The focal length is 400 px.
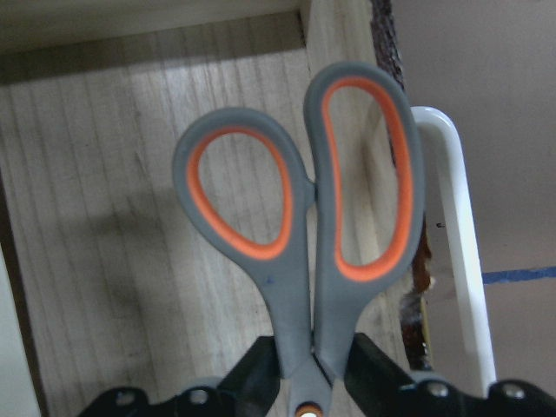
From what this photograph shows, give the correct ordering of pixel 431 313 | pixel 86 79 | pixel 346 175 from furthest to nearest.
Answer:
pixel 431 313 → pixel 86 79 → pixel 346 175

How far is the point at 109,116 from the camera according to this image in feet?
0.649

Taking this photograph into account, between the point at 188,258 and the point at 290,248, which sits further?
the point at 188,258

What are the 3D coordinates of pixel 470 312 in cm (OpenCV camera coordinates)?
(8.5, 4.6, 17.9)

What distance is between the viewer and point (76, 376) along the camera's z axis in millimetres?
205

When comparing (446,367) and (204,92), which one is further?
(446,367)

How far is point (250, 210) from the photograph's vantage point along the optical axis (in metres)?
0.207

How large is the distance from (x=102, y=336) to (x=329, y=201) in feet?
0.492

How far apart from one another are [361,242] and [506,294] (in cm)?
23.2

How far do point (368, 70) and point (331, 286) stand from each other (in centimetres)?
6.7

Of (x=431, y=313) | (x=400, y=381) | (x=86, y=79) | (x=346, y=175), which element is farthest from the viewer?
(x=431, y=313)

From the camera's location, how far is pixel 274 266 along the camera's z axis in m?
0.125

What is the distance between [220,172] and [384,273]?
107 mm

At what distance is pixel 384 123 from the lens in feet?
0.439

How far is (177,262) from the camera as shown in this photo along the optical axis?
0.206 m

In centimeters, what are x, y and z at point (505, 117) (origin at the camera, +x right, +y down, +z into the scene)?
(18.4, -7.4, 32.9)

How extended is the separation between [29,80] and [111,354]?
0.142 m

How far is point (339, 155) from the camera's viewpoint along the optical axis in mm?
167

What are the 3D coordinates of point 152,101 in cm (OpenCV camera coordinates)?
(-6.3, -5.3, 19.9)

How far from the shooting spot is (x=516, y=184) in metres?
0.333

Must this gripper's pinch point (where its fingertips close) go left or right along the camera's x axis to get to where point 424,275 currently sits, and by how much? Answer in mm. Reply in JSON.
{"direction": "right", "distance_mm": 40}

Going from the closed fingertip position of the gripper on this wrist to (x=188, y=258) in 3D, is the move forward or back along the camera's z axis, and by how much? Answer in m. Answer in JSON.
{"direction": "forward", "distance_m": 0.046}

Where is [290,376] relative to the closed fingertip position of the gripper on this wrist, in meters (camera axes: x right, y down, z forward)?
(-0.008, -0.004, -0.032)

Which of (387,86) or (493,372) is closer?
(387,86)

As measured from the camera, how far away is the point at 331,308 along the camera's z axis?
0.418 ft

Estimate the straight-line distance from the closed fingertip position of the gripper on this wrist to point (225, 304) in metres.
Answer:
0.064

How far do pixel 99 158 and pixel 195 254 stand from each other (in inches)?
2.63
